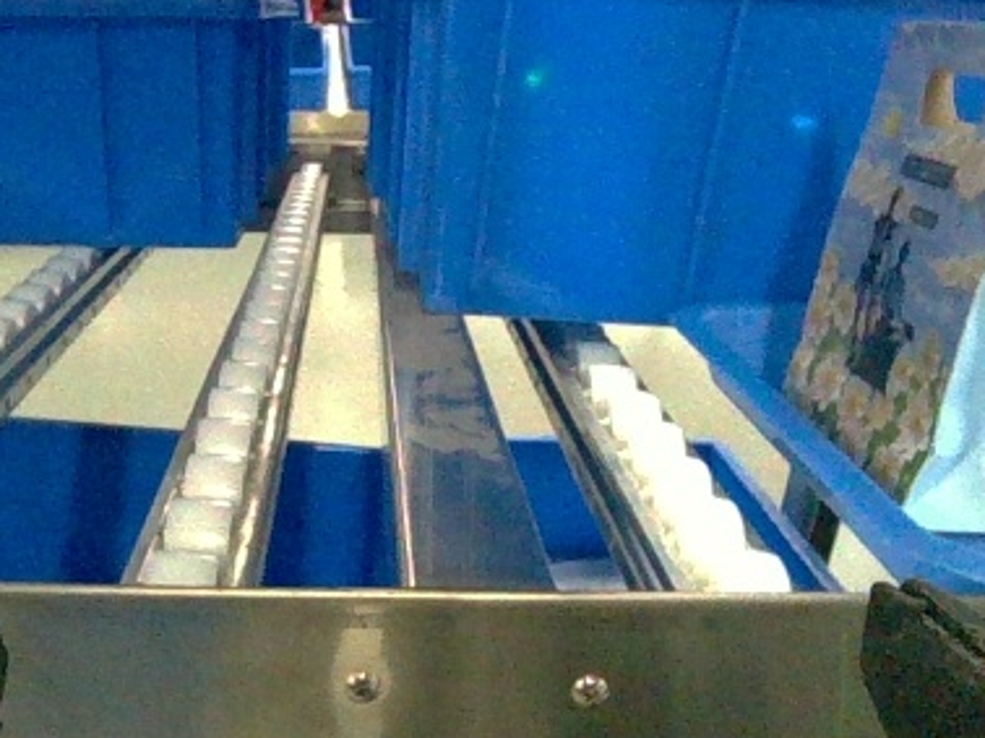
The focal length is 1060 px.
> Q: lateral offset of the bag at (957, 277) from the end effector's fingertips.
Options: right 17.3 centimeters | left 17.3 centimeters
right 17.3 centimeters
> how far from the roller lanes at (241, 397) are the gripper tips right now
Options: 36.5 centimeters | 14.4 centimeters | 23.0 centimeters
36.5 centimeters
> How far forward, along the gripper's axis, is the bag at (957, 277) from the tips of the jaws?
Options: 40.6 centimeters | 10.8 centimeters | 20.9 centimeters | 78.9 centimeters
20.9 centimeters
